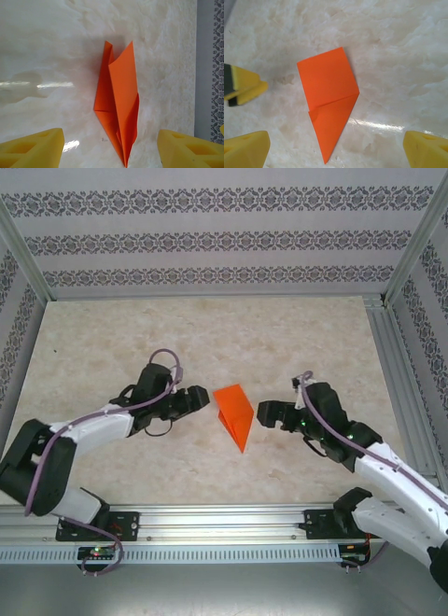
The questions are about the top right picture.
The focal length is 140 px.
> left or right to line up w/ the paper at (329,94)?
Left, I think.
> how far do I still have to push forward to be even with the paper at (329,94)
Approx. 0.143 m.
